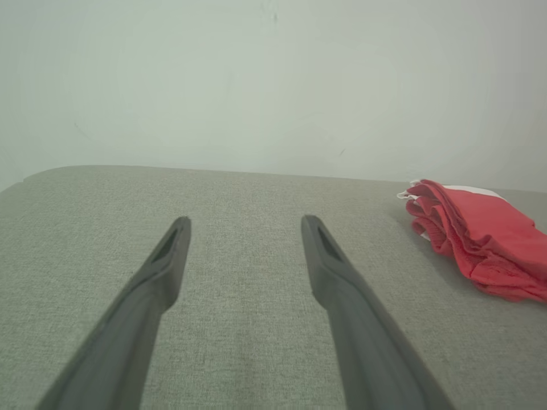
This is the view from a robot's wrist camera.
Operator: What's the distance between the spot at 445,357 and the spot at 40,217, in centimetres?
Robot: I'd say 42.0 centimetres.
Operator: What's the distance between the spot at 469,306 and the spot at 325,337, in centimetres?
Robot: I'd say 14.2 centimetres.
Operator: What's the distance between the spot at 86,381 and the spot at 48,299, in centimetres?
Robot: I'd say 21.4 centimetres.
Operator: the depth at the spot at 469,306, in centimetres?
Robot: The depth is 25.3 centimetres.
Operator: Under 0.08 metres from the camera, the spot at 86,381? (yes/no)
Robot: Yes
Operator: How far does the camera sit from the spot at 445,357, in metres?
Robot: Approximately 0.210 metres.
